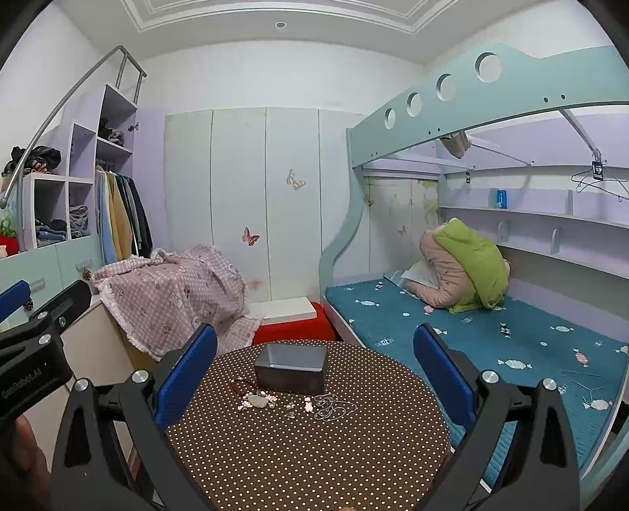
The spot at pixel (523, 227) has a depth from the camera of 1.18 metres.
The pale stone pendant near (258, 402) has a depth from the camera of 0.42 metres.
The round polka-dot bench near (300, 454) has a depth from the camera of 0.29 metres.
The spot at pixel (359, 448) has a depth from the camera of 0.30 metres.
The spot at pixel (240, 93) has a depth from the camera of 1.49 metres.
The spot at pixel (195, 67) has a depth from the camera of 1.34 metres.
